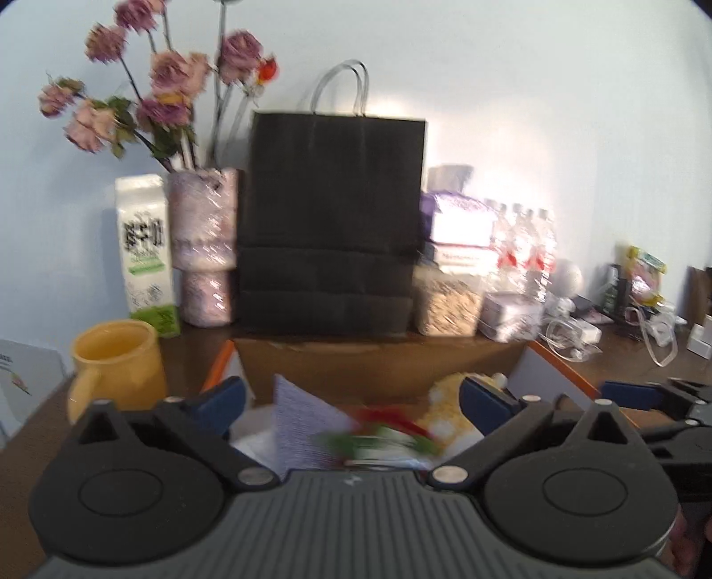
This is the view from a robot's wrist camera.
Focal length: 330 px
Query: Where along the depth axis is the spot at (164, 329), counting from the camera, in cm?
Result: 43.3
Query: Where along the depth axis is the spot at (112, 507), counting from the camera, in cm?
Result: 3.9
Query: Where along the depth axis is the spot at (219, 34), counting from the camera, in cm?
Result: 42.1
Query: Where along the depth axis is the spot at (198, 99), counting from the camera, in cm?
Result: 45.5
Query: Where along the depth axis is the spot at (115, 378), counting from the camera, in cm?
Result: 22.9
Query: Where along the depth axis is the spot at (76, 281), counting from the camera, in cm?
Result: 54.0
